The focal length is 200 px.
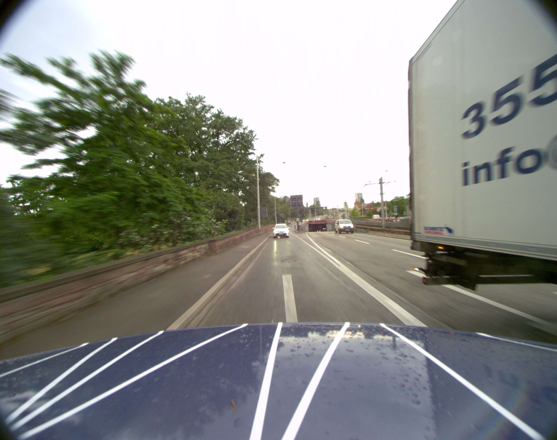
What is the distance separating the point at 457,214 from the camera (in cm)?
232

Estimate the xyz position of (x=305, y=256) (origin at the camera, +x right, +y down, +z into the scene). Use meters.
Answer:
(1.24, 1.68, 8.99)

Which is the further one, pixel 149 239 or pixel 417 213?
pixel 149 239

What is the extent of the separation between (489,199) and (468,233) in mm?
421

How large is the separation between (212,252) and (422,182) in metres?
9.19

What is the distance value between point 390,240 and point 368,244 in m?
8.89

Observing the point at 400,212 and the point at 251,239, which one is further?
the point at 251,239

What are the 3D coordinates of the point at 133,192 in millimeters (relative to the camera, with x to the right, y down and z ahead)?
(-6230, -1148, 8636)

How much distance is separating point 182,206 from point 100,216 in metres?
3.09

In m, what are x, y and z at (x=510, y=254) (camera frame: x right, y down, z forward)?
(2.12, 0.32, 1.78)

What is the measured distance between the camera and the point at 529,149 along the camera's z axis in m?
1.62

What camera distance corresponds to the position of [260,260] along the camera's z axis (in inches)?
359

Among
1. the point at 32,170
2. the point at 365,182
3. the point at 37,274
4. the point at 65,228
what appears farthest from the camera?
the point at 365,182

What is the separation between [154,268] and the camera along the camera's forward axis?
567 cm

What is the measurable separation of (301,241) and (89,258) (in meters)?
12.2

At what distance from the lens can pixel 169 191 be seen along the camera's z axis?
31.4ft

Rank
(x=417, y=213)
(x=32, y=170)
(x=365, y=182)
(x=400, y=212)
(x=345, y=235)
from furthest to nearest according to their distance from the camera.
(x=365, y=182)
(x=345, y=235)
(x=32, y=170)
(x=400, y=212)
(x=417, y=213)

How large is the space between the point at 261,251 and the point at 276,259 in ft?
9.39

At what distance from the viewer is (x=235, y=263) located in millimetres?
8027

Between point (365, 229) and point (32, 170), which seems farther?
point (365, 229)

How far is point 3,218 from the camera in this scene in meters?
3.99

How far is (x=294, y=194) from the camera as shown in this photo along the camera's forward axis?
48.4 metres

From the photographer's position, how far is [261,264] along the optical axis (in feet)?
26.3
